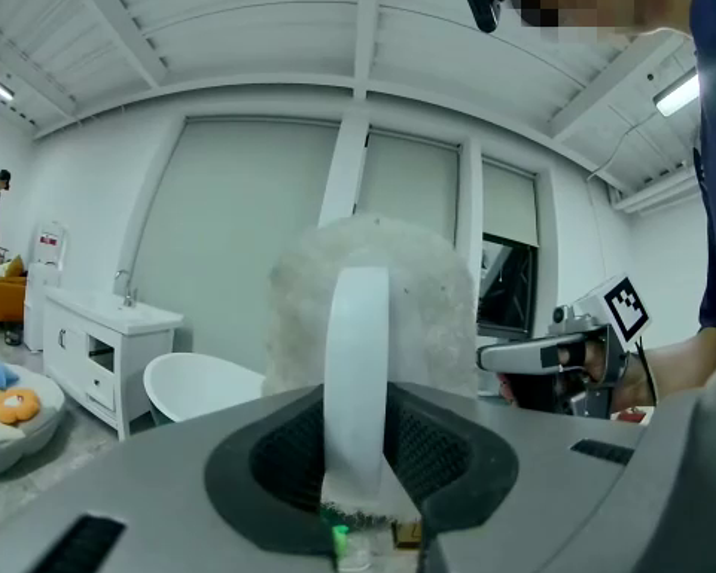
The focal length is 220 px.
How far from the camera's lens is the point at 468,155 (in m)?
1.53

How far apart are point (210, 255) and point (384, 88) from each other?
1.80 m

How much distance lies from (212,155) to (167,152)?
496 millimetres

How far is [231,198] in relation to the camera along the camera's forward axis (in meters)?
1.50

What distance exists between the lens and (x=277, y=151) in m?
1.56

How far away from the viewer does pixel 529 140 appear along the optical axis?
60.67 inches

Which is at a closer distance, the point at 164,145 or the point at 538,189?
the point at 164,145

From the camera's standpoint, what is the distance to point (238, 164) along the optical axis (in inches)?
60.32

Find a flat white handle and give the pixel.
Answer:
(358, 344)

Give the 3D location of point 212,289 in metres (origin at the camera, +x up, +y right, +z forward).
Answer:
(-0.029, -1.043, 1.436)

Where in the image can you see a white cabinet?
[98,344]

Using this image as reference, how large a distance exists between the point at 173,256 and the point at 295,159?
1226 mm

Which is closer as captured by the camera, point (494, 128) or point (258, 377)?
point (258, 377)

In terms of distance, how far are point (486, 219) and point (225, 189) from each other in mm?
2109

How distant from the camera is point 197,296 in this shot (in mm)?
1422

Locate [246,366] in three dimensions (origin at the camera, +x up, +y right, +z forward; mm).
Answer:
(-561, -763, 1408)

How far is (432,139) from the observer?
163.7cm

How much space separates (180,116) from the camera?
1.44 m

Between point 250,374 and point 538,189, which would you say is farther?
point 538,189

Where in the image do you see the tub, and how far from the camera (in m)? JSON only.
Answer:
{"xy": [203, 386], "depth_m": 1.052}
